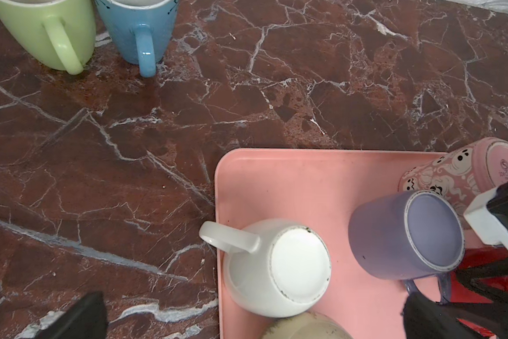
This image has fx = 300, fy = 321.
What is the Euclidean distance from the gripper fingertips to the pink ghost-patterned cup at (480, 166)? 310 mm
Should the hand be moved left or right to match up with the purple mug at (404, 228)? right
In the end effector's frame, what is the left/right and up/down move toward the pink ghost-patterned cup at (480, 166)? right 228 mm, then down 70 mm
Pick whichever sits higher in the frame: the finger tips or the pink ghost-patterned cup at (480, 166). the pink ghost-patterned cup at (480, 166)
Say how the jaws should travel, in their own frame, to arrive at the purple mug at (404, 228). right 142 mm, then down 111 mm, then forward 158 mm
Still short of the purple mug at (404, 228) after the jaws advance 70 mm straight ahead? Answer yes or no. yes
